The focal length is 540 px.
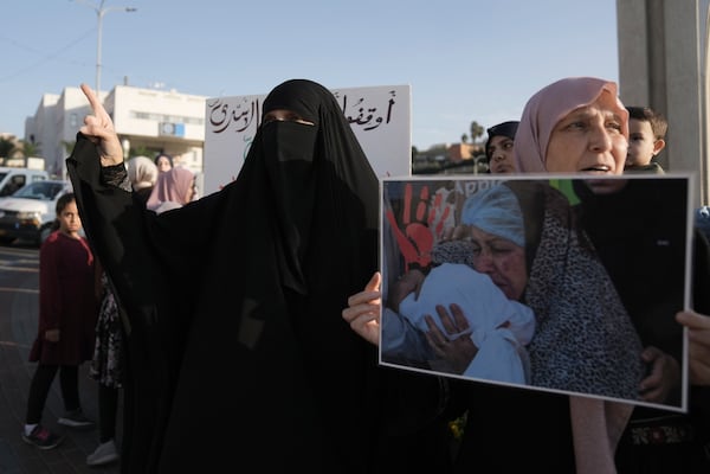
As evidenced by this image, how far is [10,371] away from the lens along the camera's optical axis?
15.2 ft

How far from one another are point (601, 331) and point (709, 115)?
527 cm

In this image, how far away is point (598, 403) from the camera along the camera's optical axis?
102 cm

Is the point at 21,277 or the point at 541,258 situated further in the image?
the point at 21,277

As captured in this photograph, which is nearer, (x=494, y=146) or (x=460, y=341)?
(x=460, y=341)

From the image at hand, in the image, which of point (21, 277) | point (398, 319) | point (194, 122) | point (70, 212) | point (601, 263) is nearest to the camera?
point (601, 263)

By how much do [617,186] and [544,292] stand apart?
21cm

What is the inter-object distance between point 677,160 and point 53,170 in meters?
51.5

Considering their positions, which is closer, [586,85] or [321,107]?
[586,85]

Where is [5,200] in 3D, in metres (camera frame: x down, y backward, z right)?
(-0.86, -12.82, -8.34)

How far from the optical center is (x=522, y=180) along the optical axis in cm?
94

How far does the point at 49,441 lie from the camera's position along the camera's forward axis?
3271 millimetres

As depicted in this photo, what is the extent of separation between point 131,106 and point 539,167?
140 feet

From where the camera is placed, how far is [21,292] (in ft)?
26.6

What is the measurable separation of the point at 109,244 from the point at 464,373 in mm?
1120

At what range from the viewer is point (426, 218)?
105 centimetres

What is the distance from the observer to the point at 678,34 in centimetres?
519

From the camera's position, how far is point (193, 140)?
1662 inches

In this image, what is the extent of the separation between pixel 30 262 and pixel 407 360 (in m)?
12.1

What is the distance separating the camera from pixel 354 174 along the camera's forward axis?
1738mm

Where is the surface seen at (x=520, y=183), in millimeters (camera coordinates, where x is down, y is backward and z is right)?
(-94, -938, 288)

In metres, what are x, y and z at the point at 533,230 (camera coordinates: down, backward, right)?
(-0.01, -0.94, 0.31)

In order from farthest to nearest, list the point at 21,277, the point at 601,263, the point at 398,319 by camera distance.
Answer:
the point at 21,277 → the point at 398,319 → the point at 601,263
